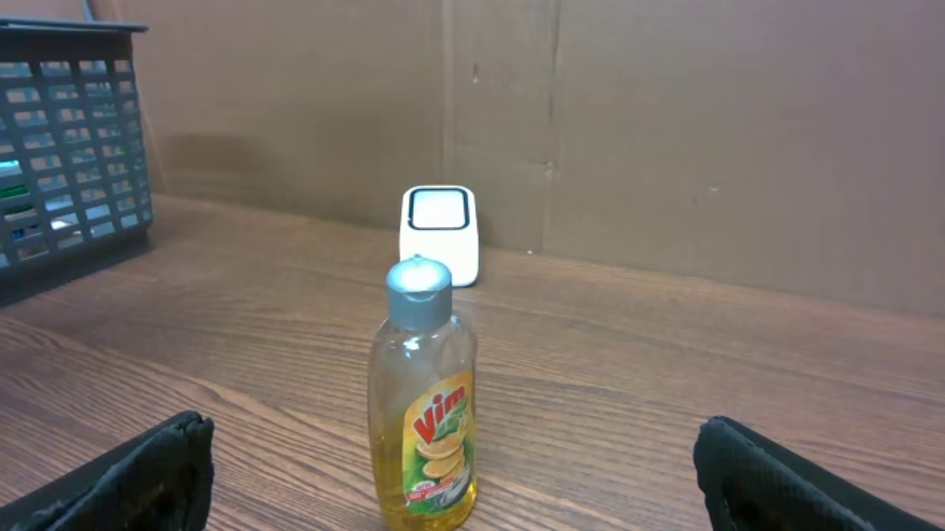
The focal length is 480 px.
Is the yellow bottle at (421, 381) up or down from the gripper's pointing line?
down
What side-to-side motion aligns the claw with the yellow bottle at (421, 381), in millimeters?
23 mm left
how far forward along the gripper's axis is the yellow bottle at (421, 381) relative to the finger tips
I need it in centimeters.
11.3 cm
